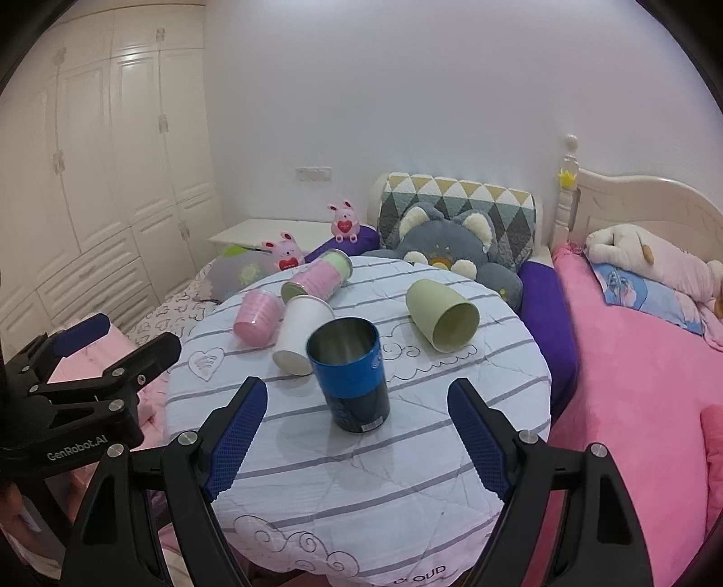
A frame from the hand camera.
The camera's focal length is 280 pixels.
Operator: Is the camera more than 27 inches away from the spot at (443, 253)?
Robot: Yep
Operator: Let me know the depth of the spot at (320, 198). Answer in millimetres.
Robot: I'd say 1551 millimetres.
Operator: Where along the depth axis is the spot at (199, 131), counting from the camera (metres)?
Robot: That's 1.542 metres.
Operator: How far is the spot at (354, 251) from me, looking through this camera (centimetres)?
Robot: That's 104.9 centimetres.
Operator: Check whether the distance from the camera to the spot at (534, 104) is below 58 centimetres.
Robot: Nope
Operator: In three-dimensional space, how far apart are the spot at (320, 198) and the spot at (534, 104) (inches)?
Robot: Roughly 49.9 inches in a straight line.
